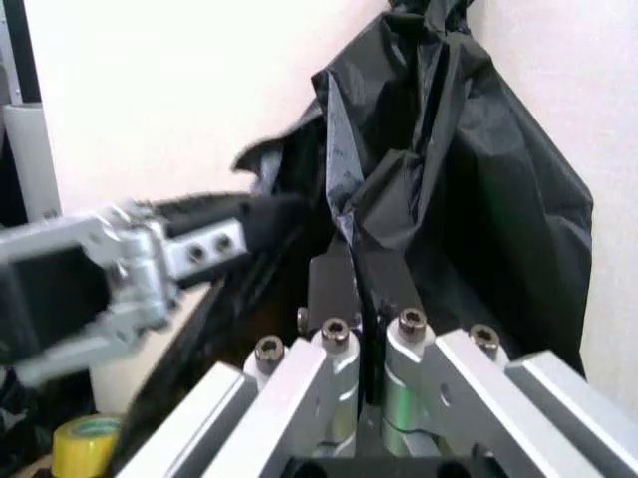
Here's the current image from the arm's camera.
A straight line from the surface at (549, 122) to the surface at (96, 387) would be 810 millimeters long.
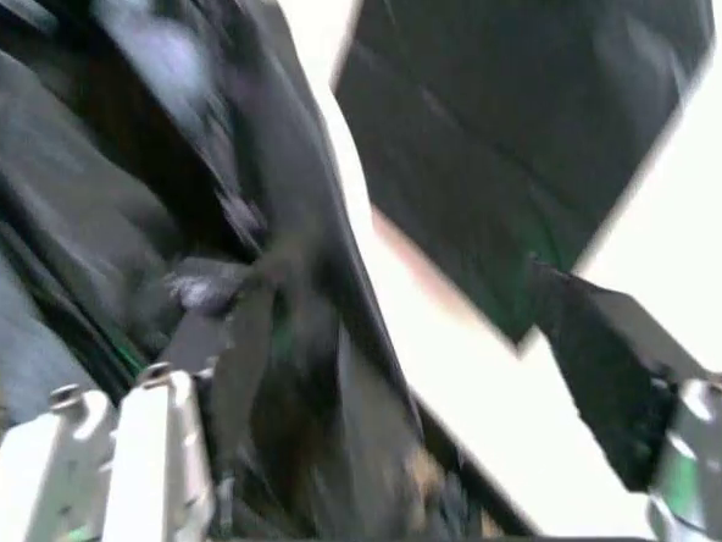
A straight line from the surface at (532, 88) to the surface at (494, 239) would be 113 millimeters long.
